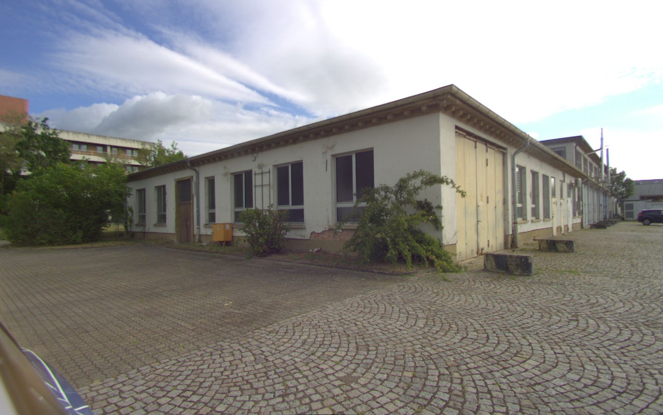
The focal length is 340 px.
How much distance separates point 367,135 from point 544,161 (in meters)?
12.2

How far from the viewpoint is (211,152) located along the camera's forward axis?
14820mm

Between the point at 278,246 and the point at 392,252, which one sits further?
the point at 278,246

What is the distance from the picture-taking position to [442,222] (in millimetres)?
8483

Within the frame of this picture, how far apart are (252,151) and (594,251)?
12797 mm

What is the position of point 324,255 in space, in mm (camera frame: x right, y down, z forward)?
(-71, 1484, 10643)

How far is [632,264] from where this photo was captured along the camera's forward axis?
8.95 meters

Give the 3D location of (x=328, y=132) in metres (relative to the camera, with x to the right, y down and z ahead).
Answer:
(0.07, -2.30, 11.00)

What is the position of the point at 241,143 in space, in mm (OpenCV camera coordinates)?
(-3280, -2368, 13270)

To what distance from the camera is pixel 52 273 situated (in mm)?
9587

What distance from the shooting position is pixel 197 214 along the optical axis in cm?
1671

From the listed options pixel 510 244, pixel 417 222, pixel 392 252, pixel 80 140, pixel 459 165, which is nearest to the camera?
pixel 417 222

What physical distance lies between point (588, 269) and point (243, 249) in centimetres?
1066

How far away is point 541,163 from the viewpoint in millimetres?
16789

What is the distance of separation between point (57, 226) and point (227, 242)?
34.3ft

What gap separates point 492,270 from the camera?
806 centimetres

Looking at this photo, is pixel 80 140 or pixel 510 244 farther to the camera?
pixel 80 140

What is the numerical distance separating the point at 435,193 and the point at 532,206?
9231 mm

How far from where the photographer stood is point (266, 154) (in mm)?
13275

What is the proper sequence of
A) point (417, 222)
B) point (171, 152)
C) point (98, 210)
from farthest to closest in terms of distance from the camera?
1. point (171, 152)
2. point (98, 210)
3. point (417, 222)

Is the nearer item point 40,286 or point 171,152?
point 40,286

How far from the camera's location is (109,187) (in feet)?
66.1

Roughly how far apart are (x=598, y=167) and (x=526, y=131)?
4060 centimetres
